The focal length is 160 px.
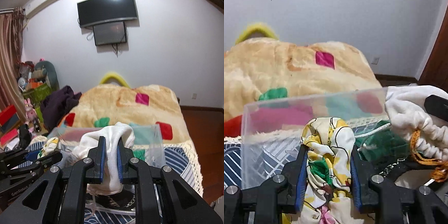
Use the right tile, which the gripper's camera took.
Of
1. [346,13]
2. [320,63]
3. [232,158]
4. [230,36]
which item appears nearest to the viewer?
[232,158]

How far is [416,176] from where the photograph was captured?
0.115m

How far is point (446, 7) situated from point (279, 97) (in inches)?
91.15

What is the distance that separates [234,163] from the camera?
0.170 m

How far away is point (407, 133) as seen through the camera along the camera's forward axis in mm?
119

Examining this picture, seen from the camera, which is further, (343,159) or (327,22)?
(327,22)

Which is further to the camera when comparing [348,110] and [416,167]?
[348,110]

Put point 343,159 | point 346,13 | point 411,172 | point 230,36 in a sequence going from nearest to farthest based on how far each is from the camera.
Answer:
1. point 343,159
2. point 411,172
3. point 230,36
4. point 346,13

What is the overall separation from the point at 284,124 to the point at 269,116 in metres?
0.026

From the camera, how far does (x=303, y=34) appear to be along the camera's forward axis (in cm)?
125.1

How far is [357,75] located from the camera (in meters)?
0.654

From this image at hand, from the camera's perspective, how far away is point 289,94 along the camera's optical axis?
1.463ft

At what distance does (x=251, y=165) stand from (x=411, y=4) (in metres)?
1.965

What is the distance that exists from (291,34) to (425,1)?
5.355ft

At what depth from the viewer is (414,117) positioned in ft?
0.379

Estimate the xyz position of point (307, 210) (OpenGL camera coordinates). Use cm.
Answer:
(-1.6, -5.7, -7.7)

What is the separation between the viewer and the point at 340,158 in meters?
0.093

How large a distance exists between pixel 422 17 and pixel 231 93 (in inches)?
81.55

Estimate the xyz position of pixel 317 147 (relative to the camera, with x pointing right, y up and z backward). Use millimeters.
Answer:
(-12, -22, -97)

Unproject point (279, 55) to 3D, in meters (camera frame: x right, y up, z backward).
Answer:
(-0.216, 0.215, -0.549)

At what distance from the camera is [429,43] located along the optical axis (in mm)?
1782

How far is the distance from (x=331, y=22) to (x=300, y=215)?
146.5cm

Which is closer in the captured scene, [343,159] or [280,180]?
[280,180]
